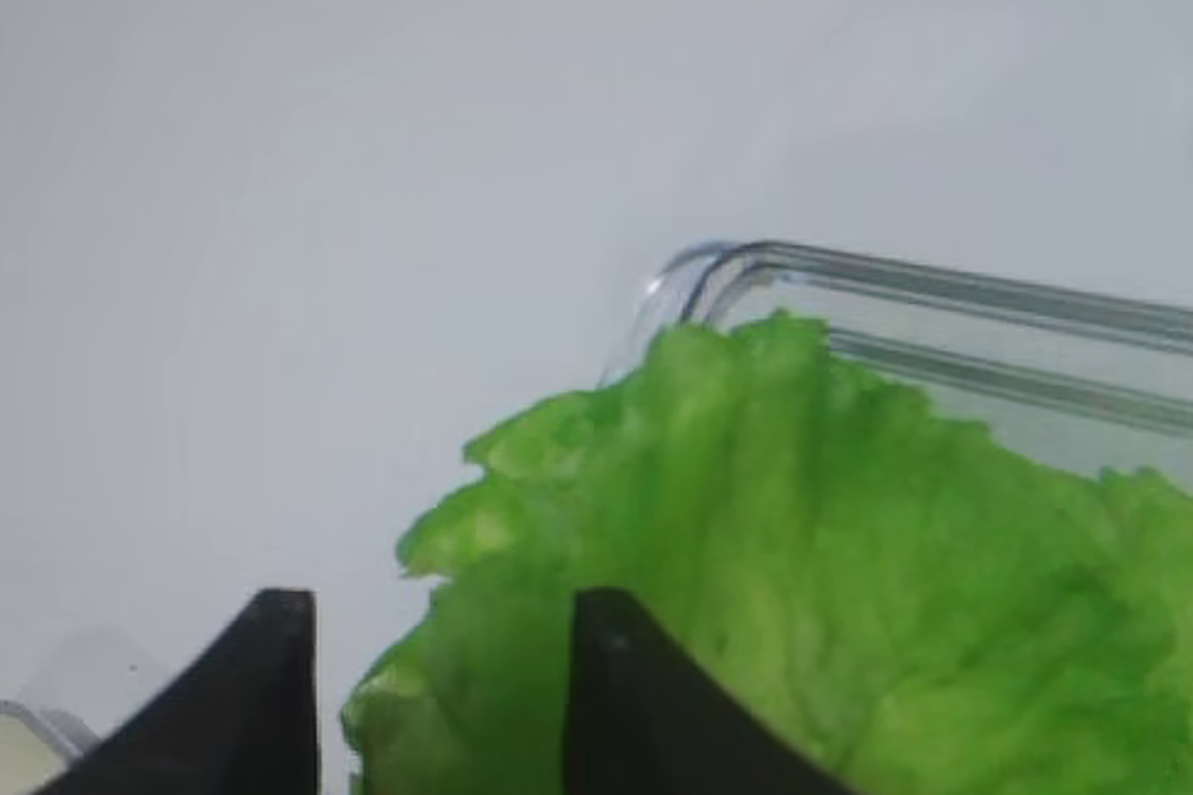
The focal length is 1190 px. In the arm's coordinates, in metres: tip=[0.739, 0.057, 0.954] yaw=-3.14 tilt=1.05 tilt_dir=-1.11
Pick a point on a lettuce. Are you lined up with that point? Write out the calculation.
Lettuce: pixel (833, 688)
Going straight down, the gripper lands at: (491, 698)
Gap right in the image ≈ 0.022 m
Gap up in the image ≈ 0.009 m
Image right, in the arm's axes = (cos(yaw), sin(yaw)) = (cos(-3.14), sin(-3.14)) = (-1.000, -0.002)
Image up, in the arm's axes = (-sin(yaw), cos(yaw)) = (0.002, -1.000)
Move = gap right · image right + gap up · image up = 0.022 · (-1.000, -0.002) + 0.009 · (0.002, -1.000) = (-0.022, -0.009) m
Target = tip + move = (0.739, 0.057) + (-0.022, -0.009) = (0.717, 0.048) m
Length of the move = √((-0.022)² + (-0.009)²) = 0.024 m
Lined up (within 0.02 m)? 0.024 ≥ 0.02, so no
